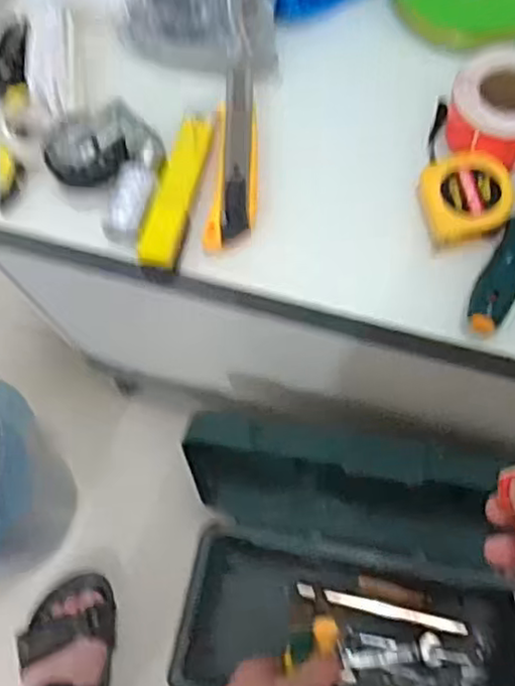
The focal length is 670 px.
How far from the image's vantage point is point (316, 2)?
523 mm

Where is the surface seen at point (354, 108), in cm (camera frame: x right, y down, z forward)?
(7.3, -17.6, 51.0)

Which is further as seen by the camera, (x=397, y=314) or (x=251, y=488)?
(x=251, y=488)

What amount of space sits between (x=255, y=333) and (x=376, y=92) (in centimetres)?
23.4

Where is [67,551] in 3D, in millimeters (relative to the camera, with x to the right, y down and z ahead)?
(-240, 265, 857)

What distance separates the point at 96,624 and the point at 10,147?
0.542 m

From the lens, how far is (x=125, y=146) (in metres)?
0.477

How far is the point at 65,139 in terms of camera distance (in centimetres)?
46.9

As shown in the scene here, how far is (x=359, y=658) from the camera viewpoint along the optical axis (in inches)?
29.57

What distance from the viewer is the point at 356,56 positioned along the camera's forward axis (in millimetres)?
521

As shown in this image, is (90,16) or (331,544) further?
(331,544)

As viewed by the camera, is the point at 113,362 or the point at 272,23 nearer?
the point at 272,23

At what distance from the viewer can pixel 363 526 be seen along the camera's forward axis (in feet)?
2.292

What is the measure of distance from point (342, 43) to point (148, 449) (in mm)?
569

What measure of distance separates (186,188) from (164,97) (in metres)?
0.138

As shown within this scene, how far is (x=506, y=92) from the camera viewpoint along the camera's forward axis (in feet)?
1.440

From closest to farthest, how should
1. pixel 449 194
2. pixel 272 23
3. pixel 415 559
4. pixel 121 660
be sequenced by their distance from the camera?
pixel 449 194
pixel 272 23
pixel 415 559
pixel 121 660

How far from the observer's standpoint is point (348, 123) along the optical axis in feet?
1.660

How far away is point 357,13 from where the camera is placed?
21.03 inches

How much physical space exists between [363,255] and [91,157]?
0.635ft

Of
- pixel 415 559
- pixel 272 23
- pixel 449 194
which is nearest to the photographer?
pixel 449 194

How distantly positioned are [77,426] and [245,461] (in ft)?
0.957

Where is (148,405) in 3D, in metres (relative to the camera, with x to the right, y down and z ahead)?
(-0.145, 0.085, 0.912)
